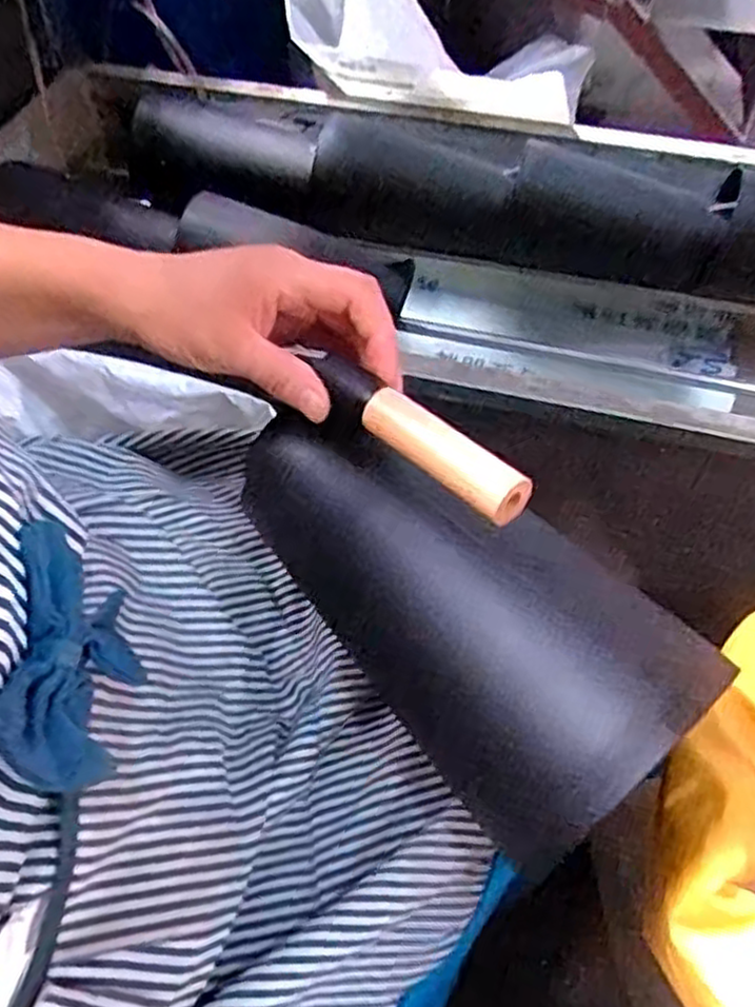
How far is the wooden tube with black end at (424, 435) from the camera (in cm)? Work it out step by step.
Edge pixels: (287, 348), (524, 509)
True size ≈ 12.6 cm
Size in pixels = sqrt((524 - 287)^2 + (509 - 348)^2) = 287 px
Focal length ≈ 780 px
Depth = focal length * true size / size in pixels = 780 * 12.6 / 287 = 34.2 cm
